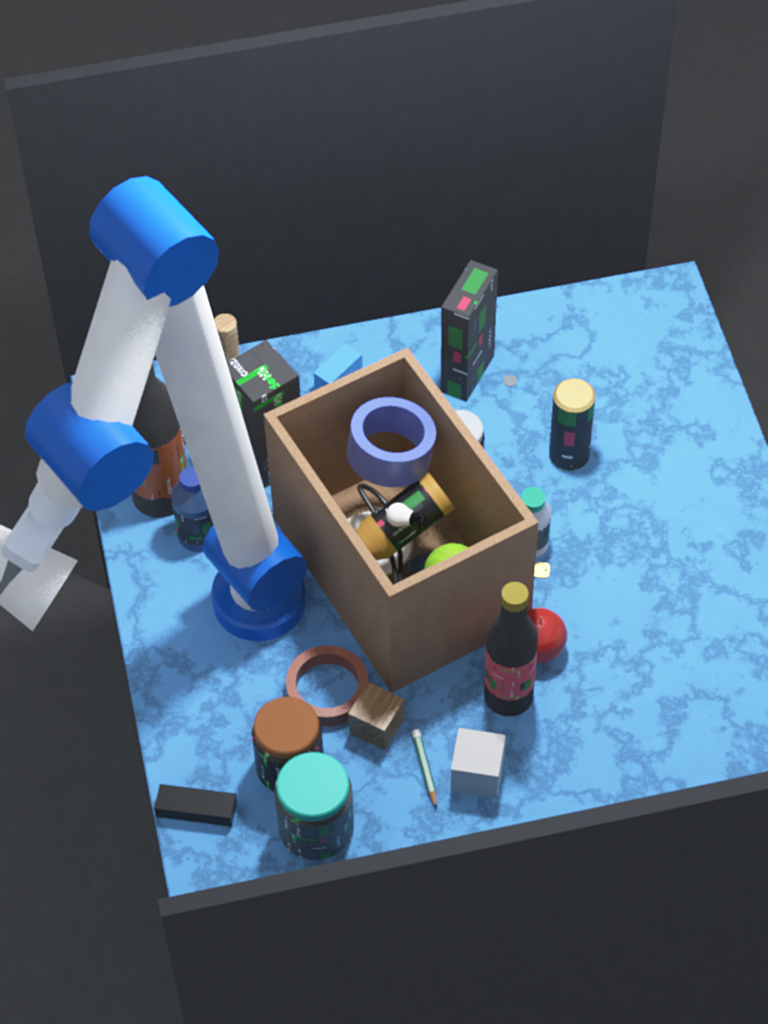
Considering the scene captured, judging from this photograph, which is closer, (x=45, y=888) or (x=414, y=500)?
(x=414, y=500)

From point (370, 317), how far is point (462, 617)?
82.9cm

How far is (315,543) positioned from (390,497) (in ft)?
0.595

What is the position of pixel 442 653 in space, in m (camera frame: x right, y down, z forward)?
(0.071, 0.171, 2.854)

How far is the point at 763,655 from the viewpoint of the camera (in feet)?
9.464

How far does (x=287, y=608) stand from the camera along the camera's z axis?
9.484 feet

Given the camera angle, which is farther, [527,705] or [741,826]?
[527,705]

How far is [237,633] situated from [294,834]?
31.1 cm

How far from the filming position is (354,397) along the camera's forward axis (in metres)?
2.882

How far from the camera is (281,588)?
2843 millimetres

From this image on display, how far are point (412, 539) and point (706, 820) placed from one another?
0.543 m

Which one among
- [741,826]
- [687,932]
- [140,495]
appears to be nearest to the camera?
[741,826]

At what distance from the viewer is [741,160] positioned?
4.480m

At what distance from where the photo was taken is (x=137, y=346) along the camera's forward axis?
89.92 inches

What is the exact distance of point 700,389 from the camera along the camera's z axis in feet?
10.222

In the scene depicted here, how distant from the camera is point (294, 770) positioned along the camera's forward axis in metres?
2.679

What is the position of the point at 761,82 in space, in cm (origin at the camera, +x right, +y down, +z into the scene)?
(73.5, -83.7, 459.5)
